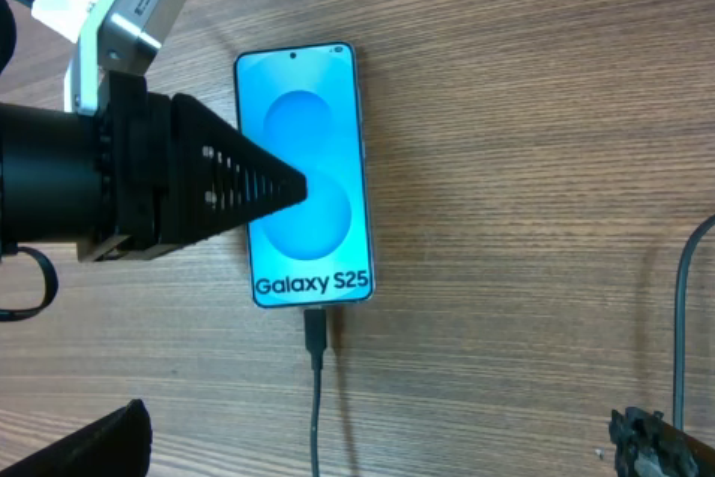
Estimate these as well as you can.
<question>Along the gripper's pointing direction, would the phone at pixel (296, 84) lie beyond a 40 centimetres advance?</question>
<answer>No.</answer>
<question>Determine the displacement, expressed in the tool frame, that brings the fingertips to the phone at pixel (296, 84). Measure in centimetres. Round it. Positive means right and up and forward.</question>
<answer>[-5, 5, 21]</answer>
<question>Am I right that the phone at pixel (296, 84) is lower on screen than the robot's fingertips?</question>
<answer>No.</answer>
